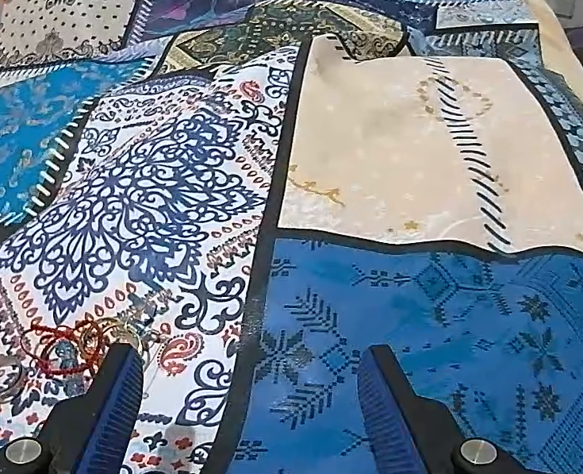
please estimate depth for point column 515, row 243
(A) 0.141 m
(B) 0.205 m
(B)
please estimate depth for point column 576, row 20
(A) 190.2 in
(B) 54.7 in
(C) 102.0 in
(B)
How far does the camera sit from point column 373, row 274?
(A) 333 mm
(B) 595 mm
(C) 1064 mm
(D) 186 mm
(D)
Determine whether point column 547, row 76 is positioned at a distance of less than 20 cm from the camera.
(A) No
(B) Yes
(A)
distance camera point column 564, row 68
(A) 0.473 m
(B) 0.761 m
(A)
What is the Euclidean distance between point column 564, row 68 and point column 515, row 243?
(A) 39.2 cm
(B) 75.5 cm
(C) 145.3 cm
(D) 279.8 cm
(A)
